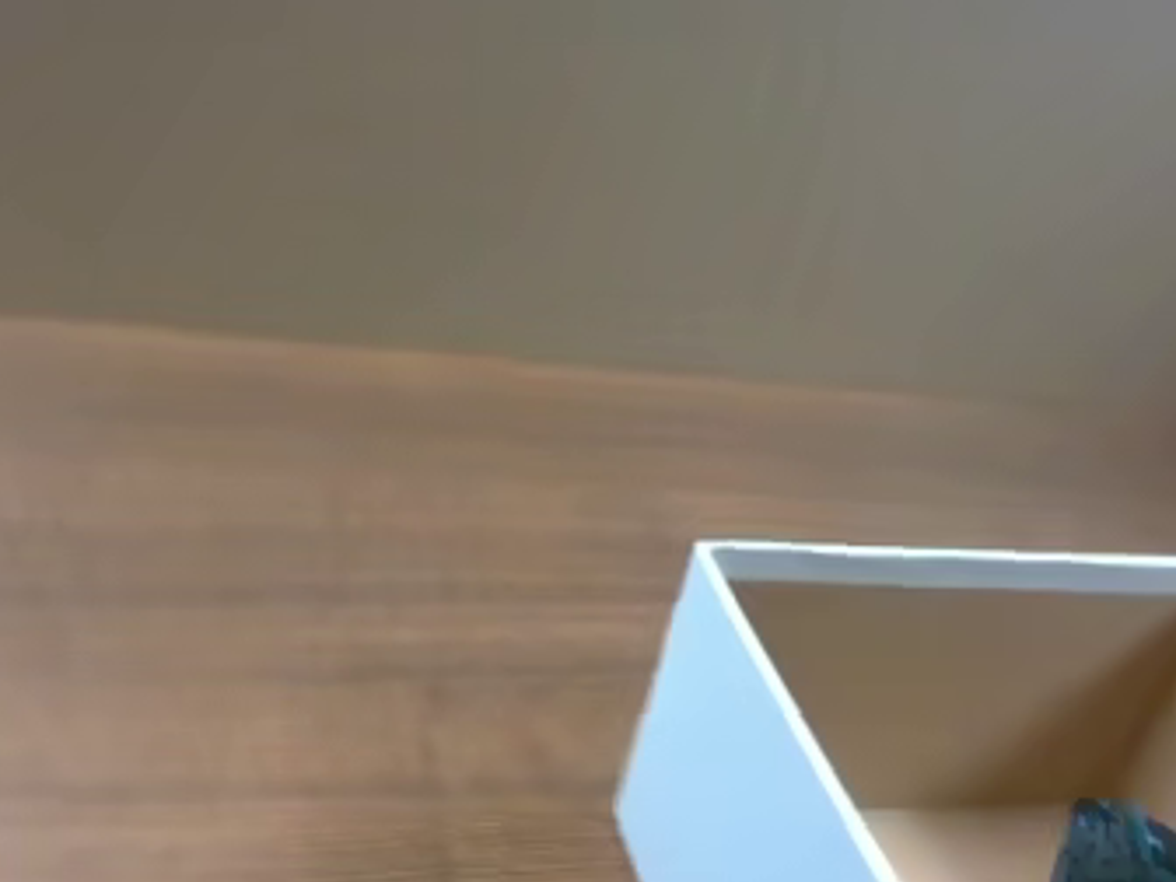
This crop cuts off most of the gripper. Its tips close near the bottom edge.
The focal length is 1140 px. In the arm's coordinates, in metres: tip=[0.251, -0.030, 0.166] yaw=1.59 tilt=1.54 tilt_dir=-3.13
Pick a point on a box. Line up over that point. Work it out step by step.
Box: at (785, 852)
Going straight down, the gripper lands: below the image
Offset right in the image ≈ 0.080 m
Offset up in the image ≈ 0.107 m
Image right, in the arm's axes = (cos(yaw), sin(yaw)) = (cos(1.59), sin(1.59)) = (-0.019, 1.000)
Image up, in the arm's axes = (-sin(yaw), cos(yaw)) = (-1.000, -0.019)
Move = offset right × image right + offset up × image up = 0.080 × (-0.019, 1.000) + 0.107 × (-1.000, -0.019) = (-0.109, 0.078) m
New position = tip + move = (0.251, -0.030) + (-0.109, 0.078) = (0.142, 0.048) m
Length of the move = √((-0.109)² + 0.078²) = 0.134 m
Lined up before the move (within 0.02 m)? 0.134 ≥ 0.02, so no
